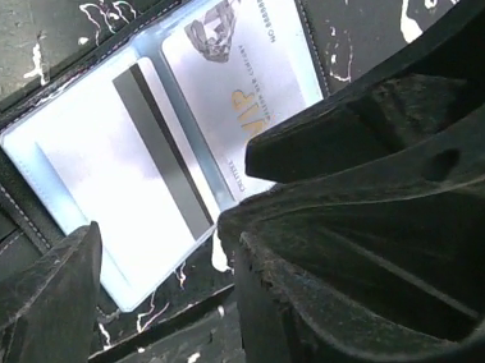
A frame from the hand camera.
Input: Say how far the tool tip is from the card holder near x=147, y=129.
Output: Estimated at 6.1 cm.
